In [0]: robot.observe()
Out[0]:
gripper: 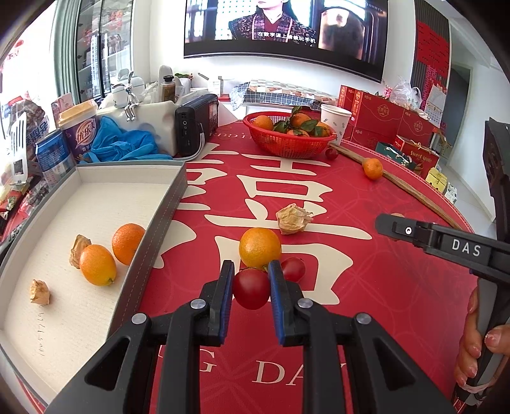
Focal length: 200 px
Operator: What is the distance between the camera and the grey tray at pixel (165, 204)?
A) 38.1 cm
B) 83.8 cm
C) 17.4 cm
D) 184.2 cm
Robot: C
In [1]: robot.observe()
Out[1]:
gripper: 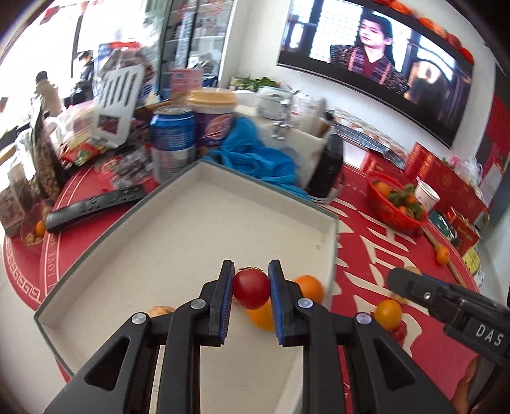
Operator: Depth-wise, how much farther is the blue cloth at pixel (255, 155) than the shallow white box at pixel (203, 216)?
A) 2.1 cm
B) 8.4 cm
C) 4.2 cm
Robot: C
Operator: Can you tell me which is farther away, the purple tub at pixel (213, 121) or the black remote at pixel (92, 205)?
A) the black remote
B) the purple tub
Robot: B
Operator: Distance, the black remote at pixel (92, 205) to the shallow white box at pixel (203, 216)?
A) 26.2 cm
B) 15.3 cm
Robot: B
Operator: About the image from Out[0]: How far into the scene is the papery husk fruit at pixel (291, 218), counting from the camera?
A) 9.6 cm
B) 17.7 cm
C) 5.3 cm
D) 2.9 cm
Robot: B
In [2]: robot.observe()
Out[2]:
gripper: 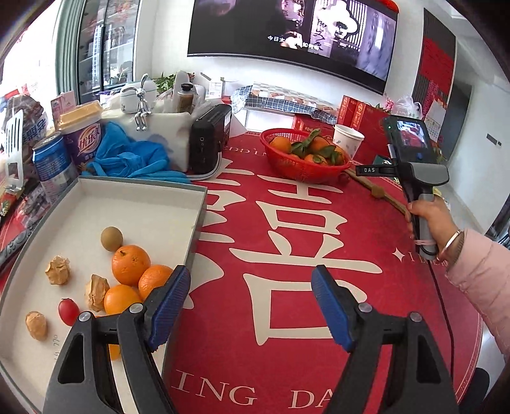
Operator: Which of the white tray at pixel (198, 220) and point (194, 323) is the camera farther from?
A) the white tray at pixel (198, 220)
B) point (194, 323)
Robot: A
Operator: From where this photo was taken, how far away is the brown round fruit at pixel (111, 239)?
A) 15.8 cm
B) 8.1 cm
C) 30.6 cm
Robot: A
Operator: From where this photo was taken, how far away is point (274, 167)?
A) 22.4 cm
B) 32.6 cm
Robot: B
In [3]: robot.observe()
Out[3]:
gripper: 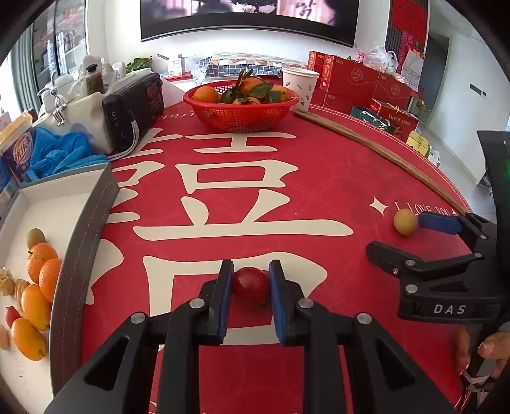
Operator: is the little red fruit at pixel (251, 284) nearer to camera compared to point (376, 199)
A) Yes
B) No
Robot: A
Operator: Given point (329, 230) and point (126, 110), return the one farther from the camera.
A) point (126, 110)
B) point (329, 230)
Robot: A
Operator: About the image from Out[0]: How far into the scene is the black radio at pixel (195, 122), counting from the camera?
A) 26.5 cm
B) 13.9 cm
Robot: A
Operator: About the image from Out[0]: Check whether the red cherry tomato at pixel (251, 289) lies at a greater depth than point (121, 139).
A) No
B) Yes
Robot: A
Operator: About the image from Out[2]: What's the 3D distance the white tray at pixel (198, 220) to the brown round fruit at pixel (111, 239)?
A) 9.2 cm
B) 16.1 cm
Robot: A
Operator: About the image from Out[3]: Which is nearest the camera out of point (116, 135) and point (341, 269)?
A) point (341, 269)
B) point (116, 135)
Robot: A
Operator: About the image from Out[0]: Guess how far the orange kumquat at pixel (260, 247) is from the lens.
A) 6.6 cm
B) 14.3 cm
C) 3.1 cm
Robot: B
